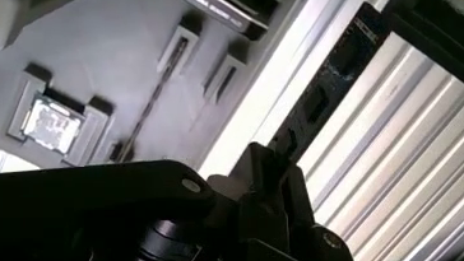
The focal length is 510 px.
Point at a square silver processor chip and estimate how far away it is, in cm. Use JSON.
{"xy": [52, 126], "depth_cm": 35.9}
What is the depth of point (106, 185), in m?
0.096
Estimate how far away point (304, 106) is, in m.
0.150
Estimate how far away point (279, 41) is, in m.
0.344
